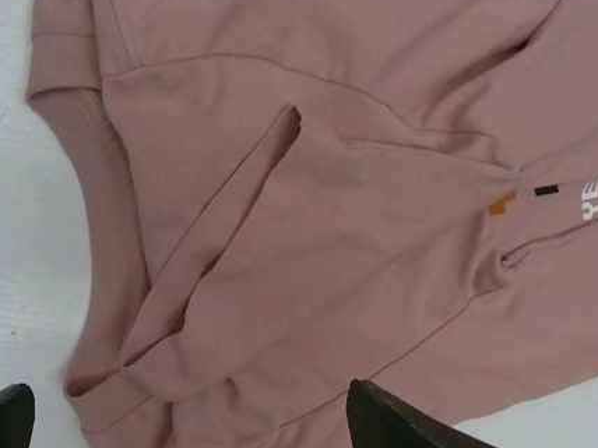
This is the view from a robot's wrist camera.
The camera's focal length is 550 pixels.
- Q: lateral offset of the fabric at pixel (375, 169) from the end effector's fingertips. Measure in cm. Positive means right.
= +8.8
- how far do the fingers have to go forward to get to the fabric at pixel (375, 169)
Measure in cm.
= 15.3
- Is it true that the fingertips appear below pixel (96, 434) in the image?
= no
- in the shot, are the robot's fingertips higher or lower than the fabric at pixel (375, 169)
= lower
